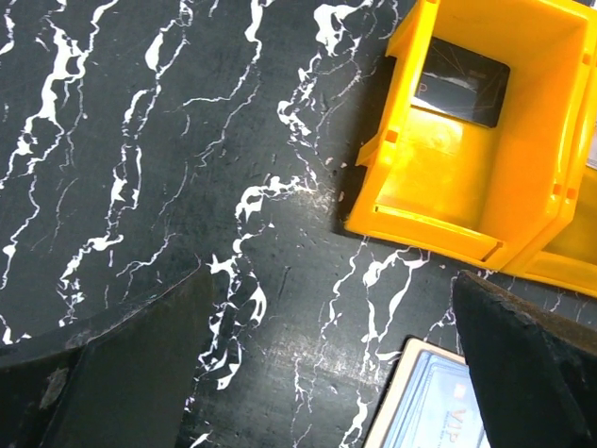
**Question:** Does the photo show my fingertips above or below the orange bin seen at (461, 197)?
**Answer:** below

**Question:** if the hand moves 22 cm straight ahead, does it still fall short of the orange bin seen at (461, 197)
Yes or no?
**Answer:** no

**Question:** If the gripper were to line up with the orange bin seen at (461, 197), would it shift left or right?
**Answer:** right

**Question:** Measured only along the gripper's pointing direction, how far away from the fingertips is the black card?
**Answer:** around 21.1 cm

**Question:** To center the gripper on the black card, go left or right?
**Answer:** right

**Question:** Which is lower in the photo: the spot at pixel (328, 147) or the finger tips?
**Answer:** the finger tips

